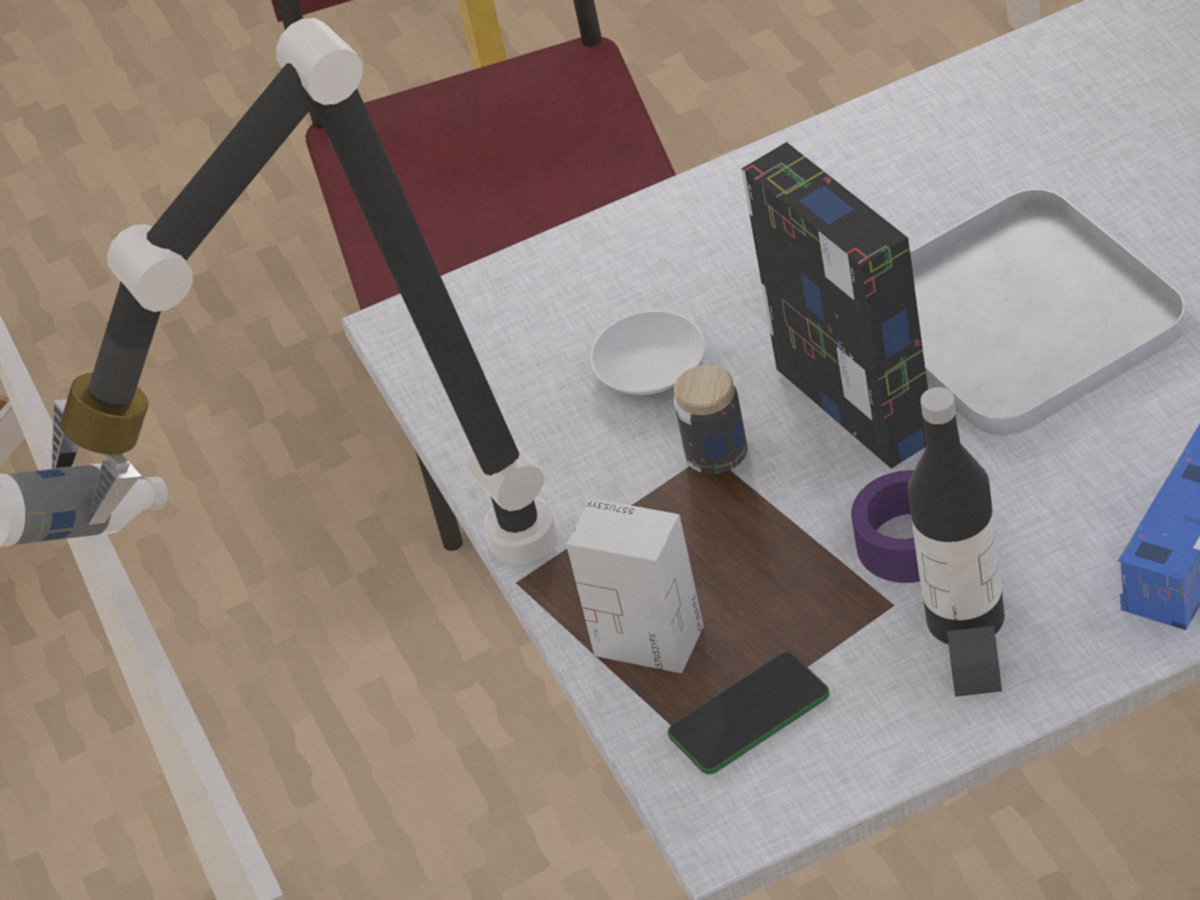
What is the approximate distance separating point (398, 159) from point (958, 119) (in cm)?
93.7

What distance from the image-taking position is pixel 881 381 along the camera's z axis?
3.246 m

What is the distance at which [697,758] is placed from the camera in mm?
3104

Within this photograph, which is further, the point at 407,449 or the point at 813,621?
the point at 407,449

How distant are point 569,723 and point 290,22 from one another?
98.0 cm

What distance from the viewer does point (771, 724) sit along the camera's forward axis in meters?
3.118

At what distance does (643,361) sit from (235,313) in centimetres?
151.1

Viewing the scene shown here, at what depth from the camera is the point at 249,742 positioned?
4.296 metres

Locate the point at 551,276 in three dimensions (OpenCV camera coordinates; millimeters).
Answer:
(-53, -191, 3618)

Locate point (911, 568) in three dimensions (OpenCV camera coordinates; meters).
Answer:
(0.303, 0.115, 3.208)

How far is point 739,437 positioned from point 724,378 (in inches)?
2.67

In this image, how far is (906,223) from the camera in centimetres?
358.3

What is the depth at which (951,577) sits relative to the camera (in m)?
3.086

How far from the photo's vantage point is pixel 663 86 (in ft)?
16.687

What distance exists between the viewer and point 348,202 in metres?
4.302

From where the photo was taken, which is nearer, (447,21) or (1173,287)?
(1173,287)

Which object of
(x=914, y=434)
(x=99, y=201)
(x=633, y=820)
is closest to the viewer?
(x=914, y=434)
